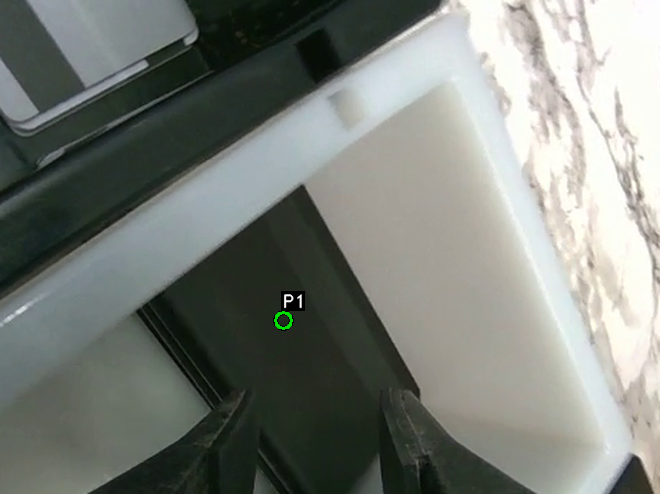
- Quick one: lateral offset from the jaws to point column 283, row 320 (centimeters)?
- For point column 283, row 320: 1.1 cm to the left.
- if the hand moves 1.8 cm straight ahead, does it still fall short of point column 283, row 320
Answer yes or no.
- Yes.
